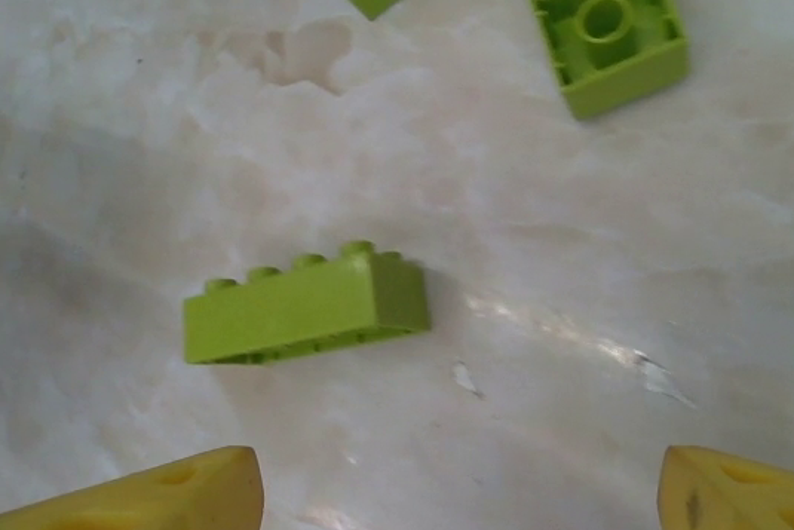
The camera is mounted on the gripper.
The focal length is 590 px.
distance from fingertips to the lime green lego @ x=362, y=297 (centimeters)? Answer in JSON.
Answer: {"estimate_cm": 6.3}
